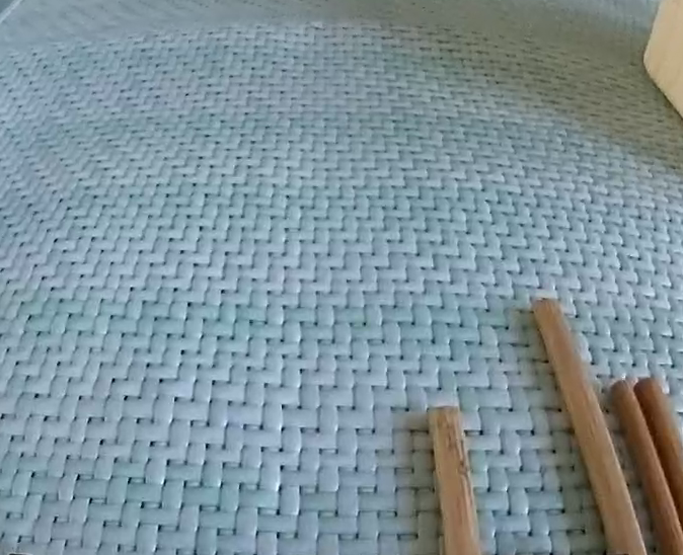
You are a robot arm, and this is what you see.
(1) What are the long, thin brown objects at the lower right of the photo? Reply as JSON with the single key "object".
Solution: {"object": "sticks"}
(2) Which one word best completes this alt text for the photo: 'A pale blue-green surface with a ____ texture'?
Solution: Woven
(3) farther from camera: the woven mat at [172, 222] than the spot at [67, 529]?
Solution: yes
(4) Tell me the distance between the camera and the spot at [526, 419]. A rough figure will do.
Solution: Along the camera's viewing axis, the spot at [526, 419] is 130 millimeters out.
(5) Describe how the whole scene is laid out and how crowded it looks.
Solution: Most of the view is an open, uncluttered surface stretching into the background. The few items lie toward the right side, with a pale object cut off by the frame in the upper corner.
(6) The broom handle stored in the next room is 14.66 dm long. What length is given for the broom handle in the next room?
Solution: The broom handle is 14.66 dm long.
